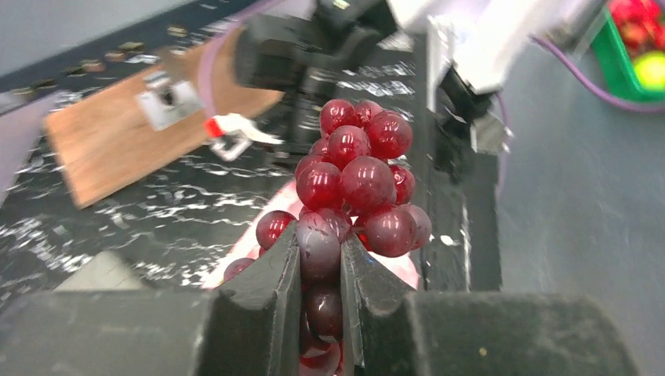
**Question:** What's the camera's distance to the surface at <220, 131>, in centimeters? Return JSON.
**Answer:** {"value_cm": 37.2}

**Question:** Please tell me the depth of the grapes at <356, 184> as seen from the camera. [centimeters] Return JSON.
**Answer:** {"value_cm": 13.2}

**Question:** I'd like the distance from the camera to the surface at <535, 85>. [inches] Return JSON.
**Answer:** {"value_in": 27.4}

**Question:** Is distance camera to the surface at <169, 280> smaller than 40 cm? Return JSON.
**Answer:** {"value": false}

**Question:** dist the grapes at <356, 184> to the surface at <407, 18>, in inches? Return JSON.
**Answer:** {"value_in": 10.3}

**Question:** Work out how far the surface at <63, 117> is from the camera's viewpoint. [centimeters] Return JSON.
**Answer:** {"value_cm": 64.4}

